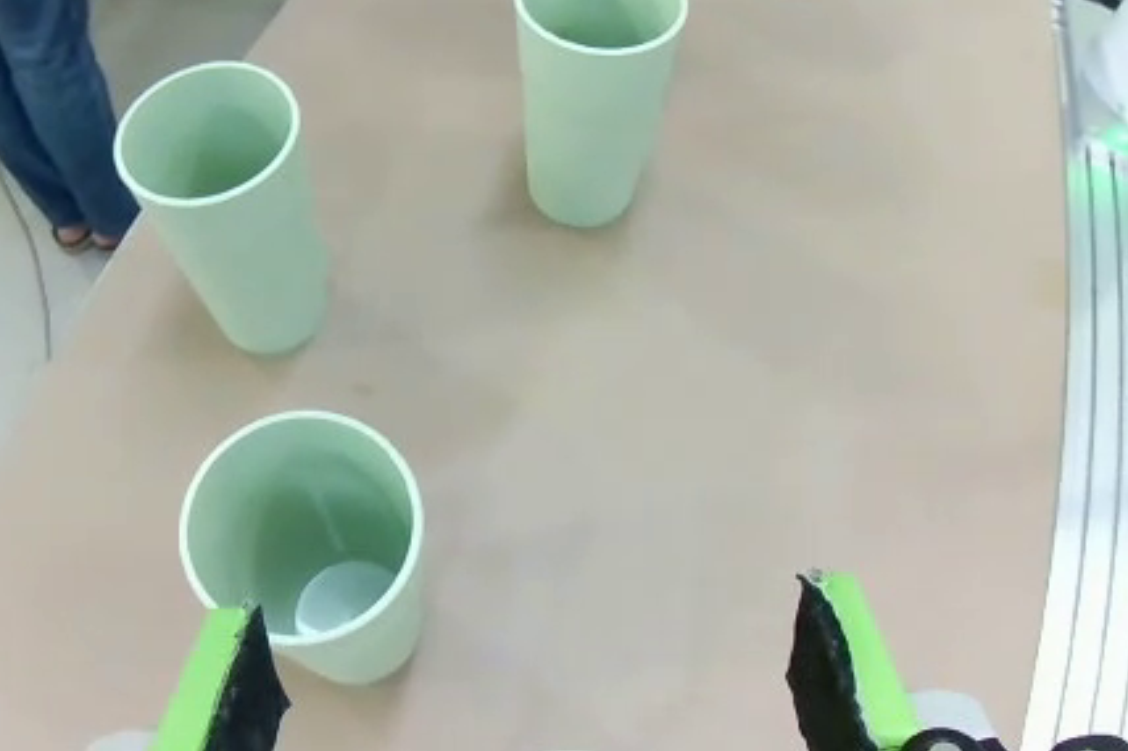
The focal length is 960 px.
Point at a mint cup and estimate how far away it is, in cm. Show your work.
Location: (599, 9)
Edges: (523, 84), (668, 84)
Size in the image = 668 - 523 = 145 px
Physical size ≈ 7.6 cm
Depth = focal length × physical size / size in the image = 960 × 7.6 / 145 = 50.3 cm
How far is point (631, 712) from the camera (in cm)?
44.5
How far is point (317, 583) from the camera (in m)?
0.468
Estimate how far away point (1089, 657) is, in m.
0.557
